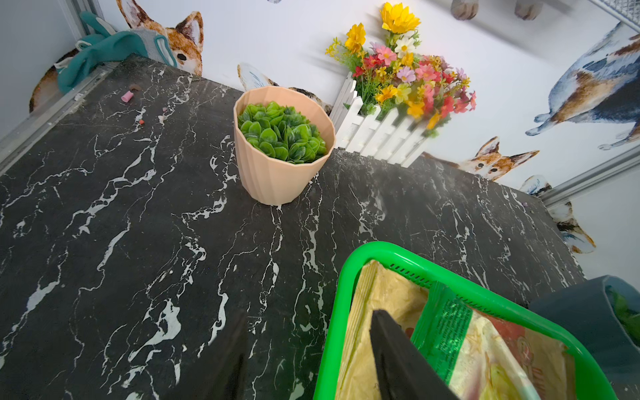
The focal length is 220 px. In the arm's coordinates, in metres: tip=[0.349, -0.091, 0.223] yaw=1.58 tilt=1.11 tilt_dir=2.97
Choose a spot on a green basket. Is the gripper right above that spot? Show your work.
Green basket: pixel (418, 270)
Spot straight below the gripper: (251, 347)
Offset right in the image ≈ 0.182 m
Offset up in the image ≈ 0.074 m
Image right, in the arm's axes = (cos(yaw), sin(yaw)) = (cos(1.58), sin(1.58)) = (-0.009, 1.000)
Image up, in the arm's axes = (-sin(yaw), cos(yaw)) = (-1.000, -0.009)
Move = offset right × image right + offset up × image up = 0.182 × (-0.009, 1.000) + 0.074 × (-1.000, -0.009) = (-0.076, 0.181) m
Target = tip + move = (0.349, -0.091) + (-0.076, 0.181) = (0.273, 0.090) m
Length of the move = √((-0.076)² + 0.181²) = 0.196 m
Lined up (within 0.02 m)? 0.196 ≥ 0.02, so no
